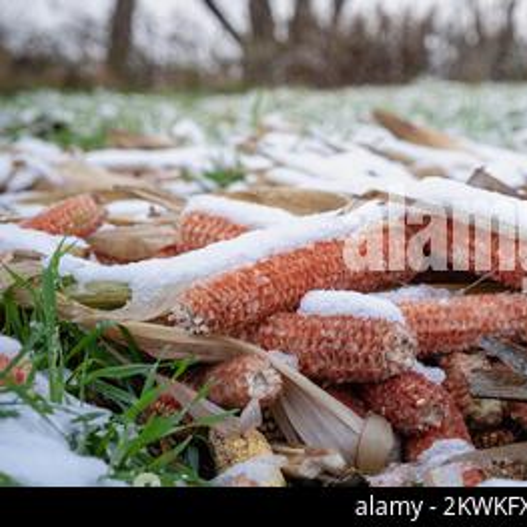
Prompt: distance camera the orange corn cob at pixel (x=273, y=287)
Use inches. Number only.
Response: 33.8

Prompt: If I'm looking through this camera, how far away is the spot at (x=445, y=217)? Use inches. Number only.
Response: 36.6

Prompt: Tell which is farther away: the spot at (x=153, y=285) or the spot at (x=45, y=451).
Response: spot at (x=153, y=285)

